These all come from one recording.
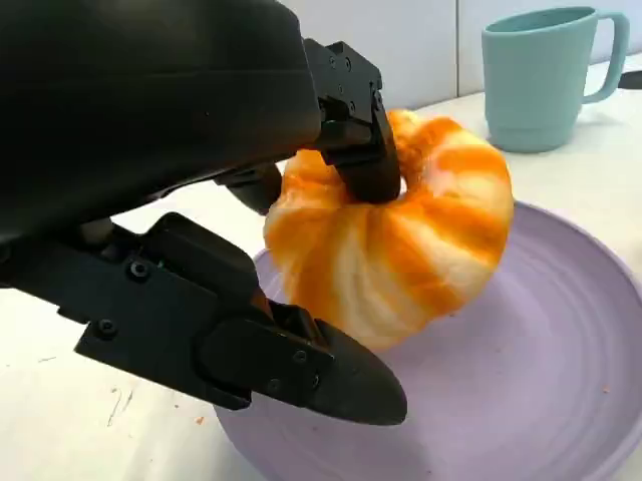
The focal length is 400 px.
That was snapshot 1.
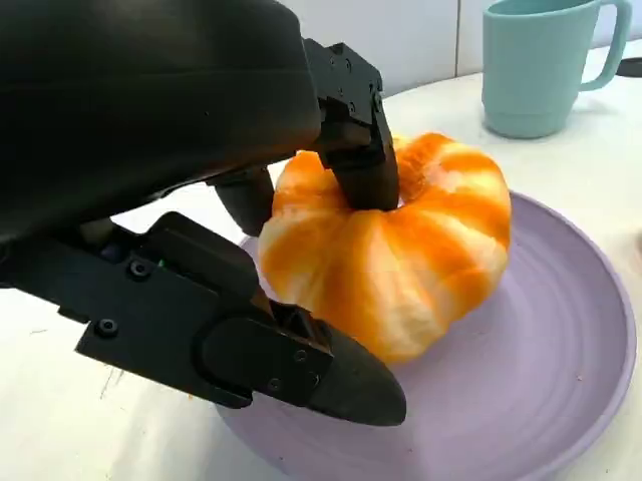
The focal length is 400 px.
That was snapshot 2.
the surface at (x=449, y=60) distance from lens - 447 millimeters.
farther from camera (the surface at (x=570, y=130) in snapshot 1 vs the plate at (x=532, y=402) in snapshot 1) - The surface at (x=570, y=130) in snapshot 1.
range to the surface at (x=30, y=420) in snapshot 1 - 216 millimeters.
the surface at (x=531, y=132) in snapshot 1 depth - 315 millimeters.
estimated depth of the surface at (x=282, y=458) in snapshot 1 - 149 millimeters.
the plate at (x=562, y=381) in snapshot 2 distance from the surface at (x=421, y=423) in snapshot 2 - 61 millimeters.
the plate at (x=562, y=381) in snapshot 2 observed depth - 160 millimeters.
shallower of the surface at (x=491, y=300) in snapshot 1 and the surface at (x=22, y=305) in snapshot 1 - The surface at (x=491, y=300) in snapshot 1.
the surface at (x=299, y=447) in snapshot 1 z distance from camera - 157 millimeters.
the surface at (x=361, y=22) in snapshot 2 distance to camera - 410 millimeters.
